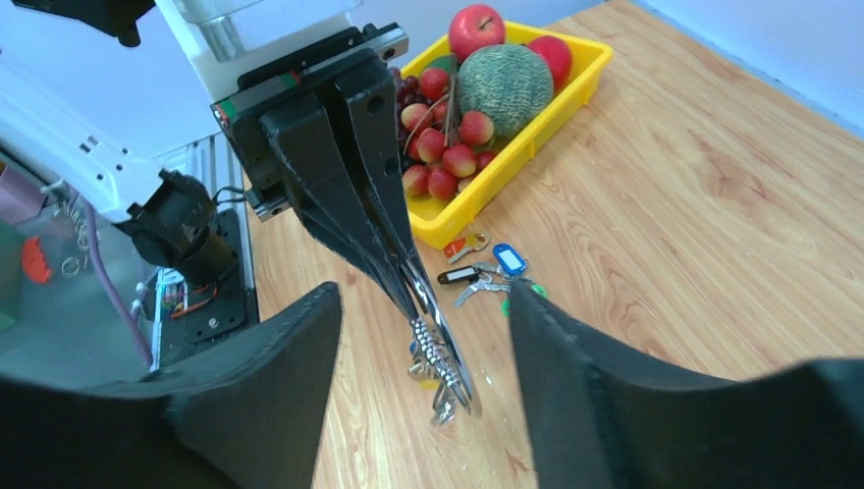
**Question:** Compared with the jaws, is the blue key tag at 511,262 on the left or the right?
**Answer:** right

**Question:** In the approach direction, what's the distance between the fingertips and the blue key tag at 511,262?
**Answer:** 8.1 inches

